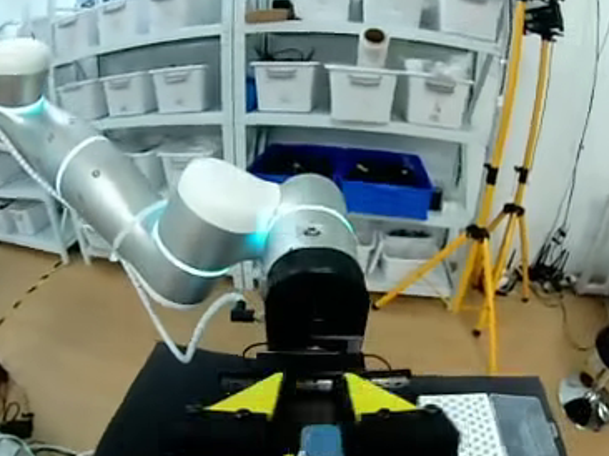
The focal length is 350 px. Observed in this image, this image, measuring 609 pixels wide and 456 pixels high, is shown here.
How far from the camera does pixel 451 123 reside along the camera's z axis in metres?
1.388

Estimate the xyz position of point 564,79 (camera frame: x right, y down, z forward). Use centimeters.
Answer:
(155.1, -93.6, 154.7)

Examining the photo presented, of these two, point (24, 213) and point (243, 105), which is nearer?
point (243, 105)

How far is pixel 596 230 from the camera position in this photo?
1.896m

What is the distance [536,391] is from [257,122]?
1.441 metres

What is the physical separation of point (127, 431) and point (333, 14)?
1576mm

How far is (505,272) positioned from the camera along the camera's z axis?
6.522 feet

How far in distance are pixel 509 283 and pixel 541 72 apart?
1304mm

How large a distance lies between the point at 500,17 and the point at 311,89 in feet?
2.984

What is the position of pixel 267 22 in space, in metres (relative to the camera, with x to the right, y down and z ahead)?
(-0.162, -0.867, 1.294)

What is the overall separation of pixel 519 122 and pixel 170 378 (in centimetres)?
208.9

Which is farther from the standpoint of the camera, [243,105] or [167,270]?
[243,105]

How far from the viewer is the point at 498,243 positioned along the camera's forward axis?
6.292 feet

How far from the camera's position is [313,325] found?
0.699ft

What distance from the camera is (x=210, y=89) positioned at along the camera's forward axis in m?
1.588

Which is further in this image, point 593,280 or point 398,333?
point 593,280

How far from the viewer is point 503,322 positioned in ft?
5.590

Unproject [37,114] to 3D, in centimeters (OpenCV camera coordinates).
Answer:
(-37.5, -16.6, 36.8)

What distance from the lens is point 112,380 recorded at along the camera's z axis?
1.307m

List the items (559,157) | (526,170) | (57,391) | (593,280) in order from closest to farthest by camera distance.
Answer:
(57,391) < (526,170) < (559,157) < (593,280)

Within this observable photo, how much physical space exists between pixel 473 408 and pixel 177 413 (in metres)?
0.416

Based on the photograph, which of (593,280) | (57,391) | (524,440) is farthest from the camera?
(593,280)

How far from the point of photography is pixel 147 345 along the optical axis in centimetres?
151.4
